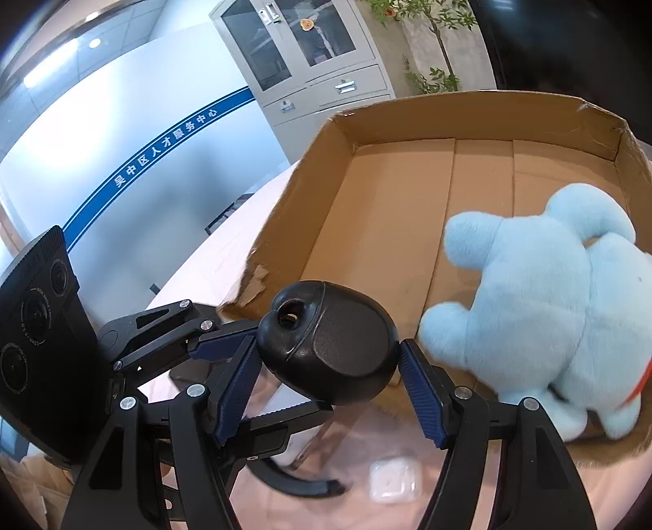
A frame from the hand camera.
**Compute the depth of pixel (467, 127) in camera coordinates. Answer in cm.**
roughly 23.9 cm

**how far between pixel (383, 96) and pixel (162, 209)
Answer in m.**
roughly 1.232 m

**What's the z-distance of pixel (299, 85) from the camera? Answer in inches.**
roughly 35.2 in

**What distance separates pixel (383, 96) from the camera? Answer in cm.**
roughly 77.9 cm

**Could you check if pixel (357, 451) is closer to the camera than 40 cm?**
yes

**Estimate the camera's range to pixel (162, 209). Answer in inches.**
roughly 44.9 in

